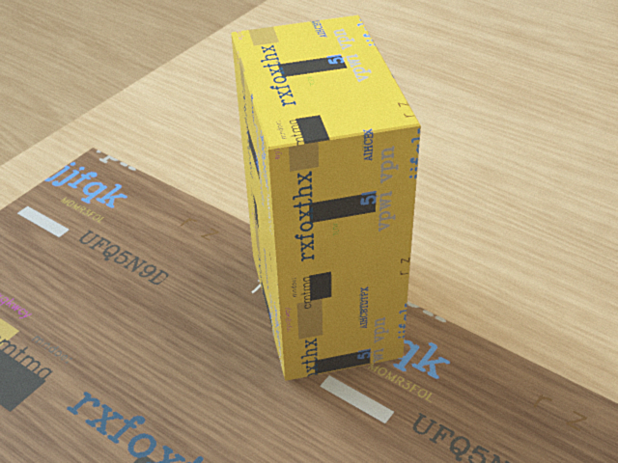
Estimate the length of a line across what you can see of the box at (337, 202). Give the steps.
Actual span ≈ 17.2 cm
Opposite edges: (319, 21), (354, 366)
Span in pixels = √((354 − 319)² + (366 − 21)²) = 347 px
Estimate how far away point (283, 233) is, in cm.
35.7
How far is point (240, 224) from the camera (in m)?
0.514
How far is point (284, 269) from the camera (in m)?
0.371
